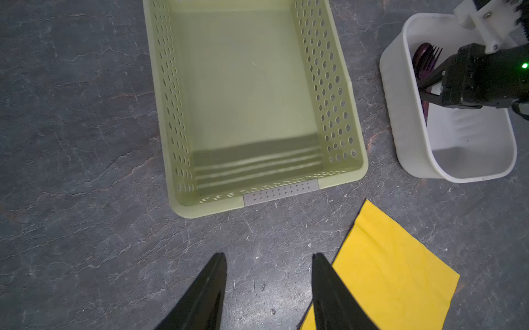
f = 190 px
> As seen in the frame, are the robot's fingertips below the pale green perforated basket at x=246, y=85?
Yes.
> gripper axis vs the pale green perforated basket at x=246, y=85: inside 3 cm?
No
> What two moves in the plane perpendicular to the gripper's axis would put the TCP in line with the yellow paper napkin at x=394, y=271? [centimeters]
It's 19.5 cm to the right and 18.2 cm down.
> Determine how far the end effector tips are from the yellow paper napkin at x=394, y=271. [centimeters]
I'd put it at 29.1 cm.
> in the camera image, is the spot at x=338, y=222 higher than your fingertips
Yes.
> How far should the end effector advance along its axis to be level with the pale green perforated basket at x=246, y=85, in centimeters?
About 23.7 cm, forward only.
